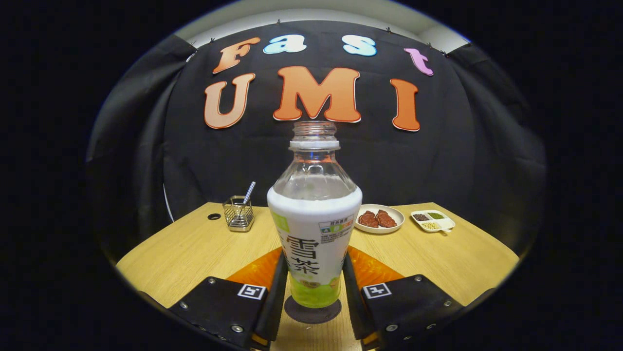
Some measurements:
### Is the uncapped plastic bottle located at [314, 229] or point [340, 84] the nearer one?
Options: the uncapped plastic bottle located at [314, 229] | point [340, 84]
the uncapped plastic bottle located at [314, 229]

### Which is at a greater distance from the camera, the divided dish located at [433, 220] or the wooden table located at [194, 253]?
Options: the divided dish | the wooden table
the divided dish

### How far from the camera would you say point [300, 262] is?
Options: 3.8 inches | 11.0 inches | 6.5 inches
3.8 inches

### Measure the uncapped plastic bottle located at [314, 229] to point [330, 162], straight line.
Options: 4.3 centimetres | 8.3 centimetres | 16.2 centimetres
4.3 centimetres

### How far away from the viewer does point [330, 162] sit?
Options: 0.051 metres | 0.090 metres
0.090 metres

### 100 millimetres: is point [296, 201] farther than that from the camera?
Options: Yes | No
No

